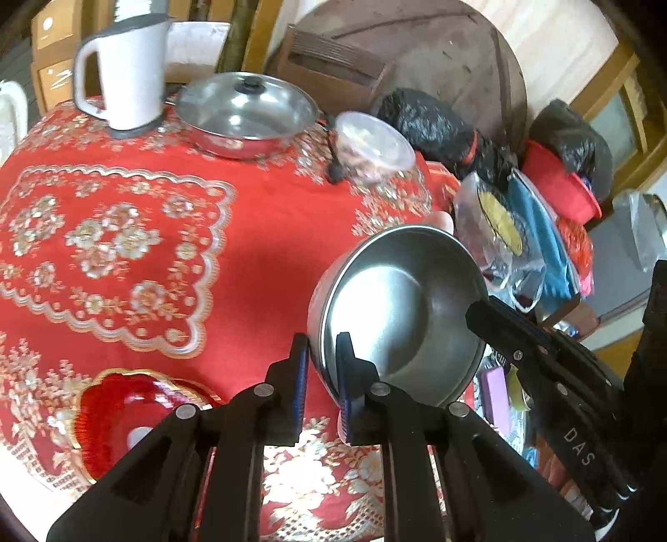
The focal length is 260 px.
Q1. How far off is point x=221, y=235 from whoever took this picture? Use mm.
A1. 347 mm or so.

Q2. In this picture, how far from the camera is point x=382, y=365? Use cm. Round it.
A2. Looks like 15 cm.

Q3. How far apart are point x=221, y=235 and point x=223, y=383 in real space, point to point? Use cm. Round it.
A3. About 20 cm, straight-line.

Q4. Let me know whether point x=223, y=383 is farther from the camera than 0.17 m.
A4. yes

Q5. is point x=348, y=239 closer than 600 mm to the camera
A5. yes

